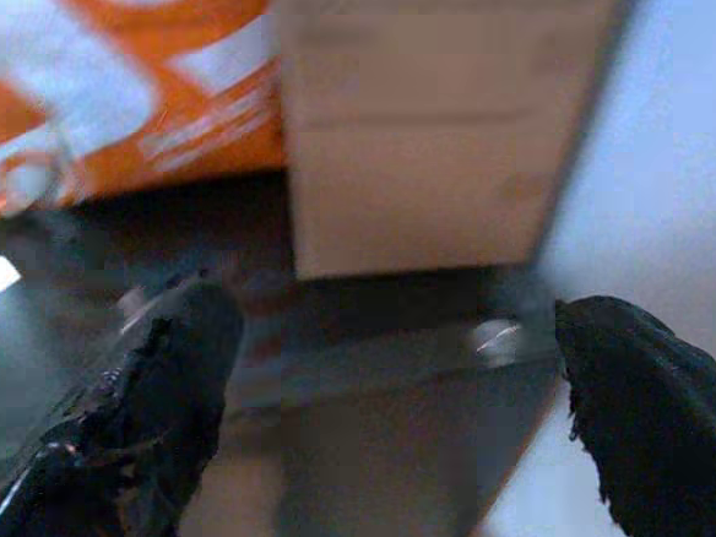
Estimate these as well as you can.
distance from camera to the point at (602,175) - 310mm
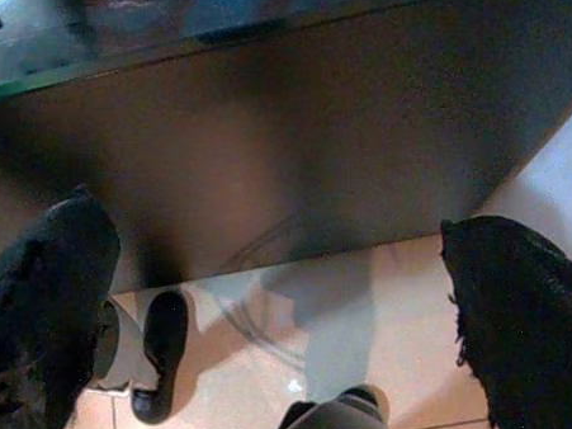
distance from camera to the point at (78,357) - 79mm
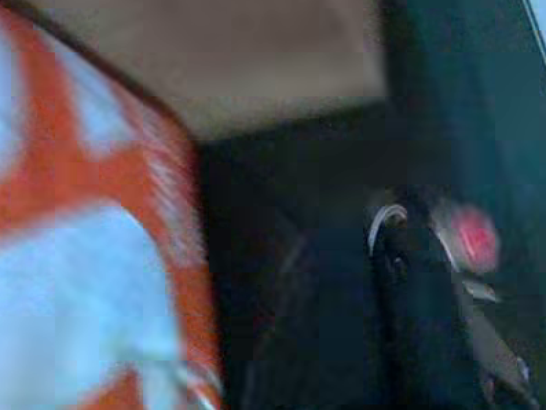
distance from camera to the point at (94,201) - 245mm
